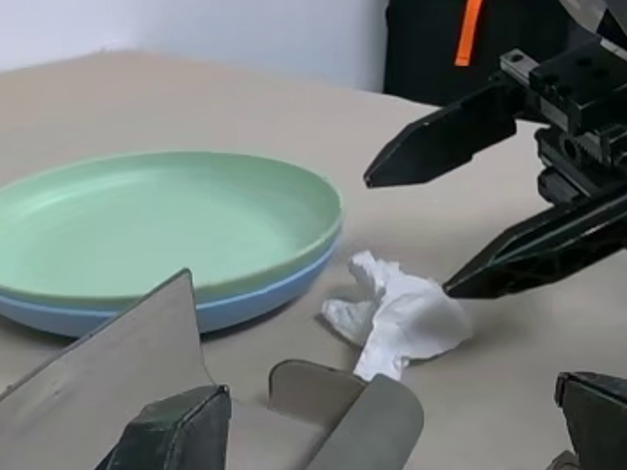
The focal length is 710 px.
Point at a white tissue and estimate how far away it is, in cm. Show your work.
Location: (405, 321)
Edges: (359, 252), (419, 358)
Apparent size = sqrt((419 - 359)^2 + (358 - 252)^2) = 122 px
Actual size ≈ 5.3 cm
Distance = focal length * actual size / apparent size = 710 * 5.3 / 122 = 30.8 cm
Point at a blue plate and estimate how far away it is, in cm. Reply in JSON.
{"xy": [219, 314], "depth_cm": 28.7}
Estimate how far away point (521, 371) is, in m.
0.28
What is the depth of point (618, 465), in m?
0.09
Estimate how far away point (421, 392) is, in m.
0.27
